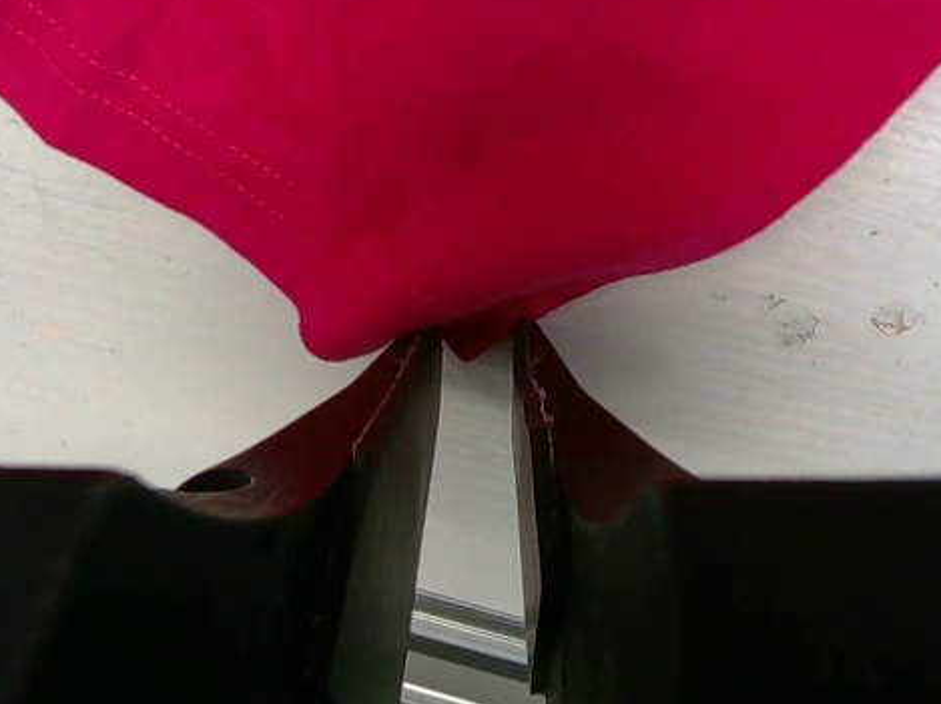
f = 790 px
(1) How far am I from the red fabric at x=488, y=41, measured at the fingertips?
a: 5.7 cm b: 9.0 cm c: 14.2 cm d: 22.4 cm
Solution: a
